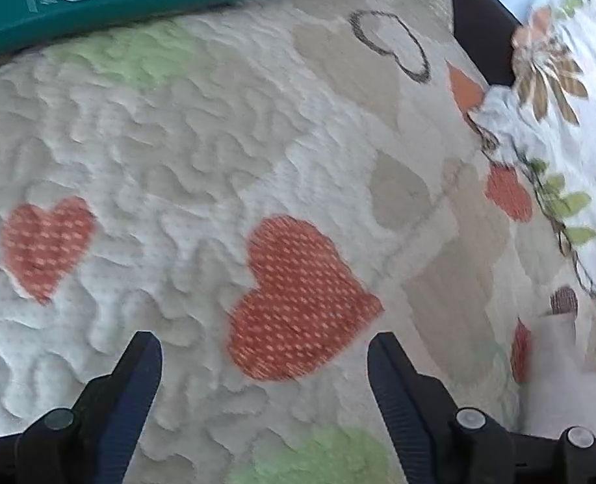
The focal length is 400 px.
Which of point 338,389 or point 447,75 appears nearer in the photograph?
point 338,389

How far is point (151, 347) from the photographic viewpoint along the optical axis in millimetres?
107

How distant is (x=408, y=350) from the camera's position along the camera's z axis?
0.777ft

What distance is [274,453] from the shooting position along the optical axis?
0.537ft

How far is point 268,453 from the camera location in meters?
0.162

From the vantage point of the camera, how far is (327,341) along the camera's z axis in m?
0.202

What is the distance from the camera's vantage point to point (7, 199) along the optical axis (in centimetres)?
13.9

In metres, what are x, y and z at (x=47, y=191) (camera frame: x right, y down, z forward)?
(-0.110, -0.022, 0.151)

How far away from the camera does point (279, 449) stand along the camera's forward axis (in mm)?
165

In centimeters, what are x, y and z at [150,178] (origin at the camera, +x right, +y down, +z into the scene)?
(-7.0, -3.1, 18.1)

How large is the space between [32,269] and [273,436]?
12.8 centimetres

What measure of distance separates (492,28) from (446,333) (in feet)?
1.560

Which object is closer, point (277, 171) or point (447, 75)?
point (277, 171)

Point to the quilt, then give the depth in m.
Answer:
[153, 164], 0.184 m

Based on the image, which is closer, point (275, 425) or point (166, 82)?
point (275, 425)

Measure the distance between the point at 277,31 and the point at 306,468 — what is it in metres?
0.292

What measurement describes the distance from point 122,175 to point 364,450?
185 millimetres

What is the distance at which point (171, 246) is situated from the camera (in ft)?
0.576
